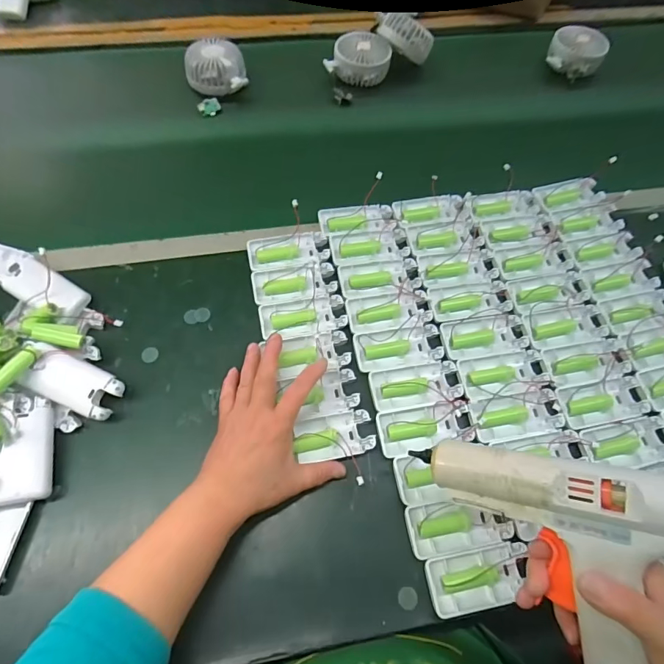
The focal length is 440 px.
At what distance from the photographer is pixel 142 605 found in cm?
31.0

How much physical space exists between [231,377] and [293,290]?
0.125 m

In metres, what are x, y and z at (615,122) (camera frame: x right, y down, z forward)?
(0.458, -0.338, 0.710)

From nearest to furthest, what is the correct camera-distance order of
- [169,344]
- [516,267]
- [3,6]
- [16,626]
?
[16,626] → [169,344] → [516,267] → [3,6]

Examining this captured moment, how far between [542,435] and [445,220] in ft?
0.938

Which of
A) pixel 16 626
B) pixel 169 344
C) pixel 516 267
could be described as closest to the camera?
pixel 16 626

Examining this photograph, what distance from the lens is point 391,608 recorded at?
1.258ft

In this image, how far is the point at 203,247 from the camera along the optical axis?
547 millimetres

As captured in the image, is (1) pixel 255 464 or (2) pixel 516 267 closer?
(1) pixel 255 464

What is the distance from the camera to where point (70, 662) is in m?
0.279

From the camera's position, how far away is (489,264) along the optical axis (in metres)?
0.549

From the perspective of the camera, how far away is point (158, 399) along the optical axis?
0.457 meters

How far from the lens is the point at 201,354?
48.1 centimetres

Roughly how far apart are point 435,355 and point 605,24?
850mm

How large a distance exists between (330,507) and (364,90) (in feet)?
2.119

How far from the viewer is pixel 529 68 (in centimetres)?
76.3

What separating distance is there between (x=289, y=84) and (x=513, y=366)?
54.6 centimetres

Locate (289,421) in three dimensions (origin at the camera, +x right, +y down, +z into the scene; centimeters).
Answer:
(-3.9, 8.2, 40.3)

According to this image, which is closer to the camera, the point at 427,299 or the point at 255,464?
the point at 255,464

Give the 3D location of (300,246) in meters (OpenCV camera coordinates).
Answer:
(-0.038, -0.104, 0.536)

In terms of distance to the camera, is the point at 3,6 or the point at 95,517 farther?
the point at 3,6

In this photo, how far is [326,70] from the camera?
0.696 m

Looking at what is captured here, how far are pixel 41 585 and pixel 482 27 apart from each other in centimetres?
102.4
